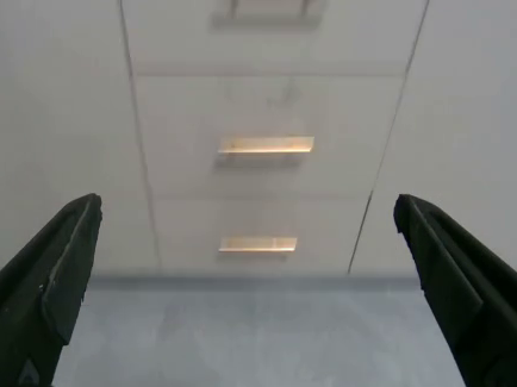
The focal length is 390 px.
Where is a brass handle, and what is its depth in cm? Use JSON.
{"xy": [236, 244], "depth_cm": 79.9}
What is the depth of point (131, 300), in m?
0.836
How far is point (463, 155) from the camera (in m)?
0.649
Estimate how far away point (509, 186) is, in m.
0.696
